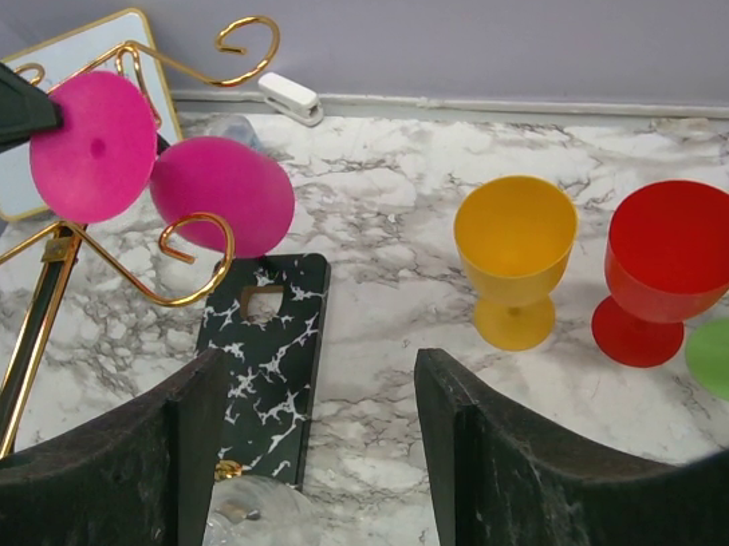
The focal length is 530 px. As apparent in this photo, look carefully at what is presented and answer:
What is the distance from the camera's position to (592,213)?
54.3cm

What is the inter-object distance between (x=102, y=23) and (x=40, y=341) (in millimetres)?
573

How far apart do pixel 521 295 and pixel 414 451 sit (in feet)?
0.620

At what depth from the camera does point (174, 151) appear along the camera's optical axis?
322 millimetres

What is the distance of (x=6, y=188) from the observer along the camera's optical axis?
72.7cm

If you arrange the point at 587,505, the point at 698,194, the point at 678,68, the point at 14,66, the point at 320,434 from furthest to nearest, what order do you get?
the point at 14,66 > the point at 678,68 > the point at 320,434 > the point at 698,194 > the point at 587,505

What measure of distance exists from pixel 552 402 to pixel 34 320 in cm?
40.7

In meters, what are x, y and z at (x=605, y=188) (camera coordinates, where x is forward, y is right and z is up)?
(0.553, 0.247, 0.087)

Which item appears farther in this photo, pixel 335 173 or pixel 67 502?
pixel 335 173

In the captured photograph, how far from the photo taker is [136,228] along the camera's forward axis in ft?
2.293

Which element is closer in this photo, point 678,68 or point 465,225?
point 465,225

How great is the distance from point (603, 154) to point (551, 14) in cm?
15.3

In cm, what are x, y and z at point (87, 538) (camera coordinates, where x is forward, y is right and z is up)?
(6.3, -3.5, -3.3)

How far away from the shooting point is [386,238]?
1.940 ft

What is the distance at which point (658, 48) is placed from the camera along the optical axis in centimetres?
53.7

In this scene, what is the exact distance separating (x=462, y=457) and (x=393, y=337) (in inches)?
17.36

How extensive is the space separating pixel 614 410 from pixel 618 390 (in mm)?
18

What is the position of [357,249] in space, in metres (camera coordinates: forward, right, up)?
(0.594, -0.009, 0.026)

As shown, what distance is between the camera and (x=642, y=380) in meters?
0.459

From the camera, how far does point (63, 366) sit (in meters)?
0.625

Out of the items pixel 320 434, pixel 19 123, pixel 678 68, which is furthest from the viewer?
pixel 678 68

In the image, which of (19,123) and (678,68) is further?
(678,68)

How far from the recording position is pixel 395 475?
0.473 meters
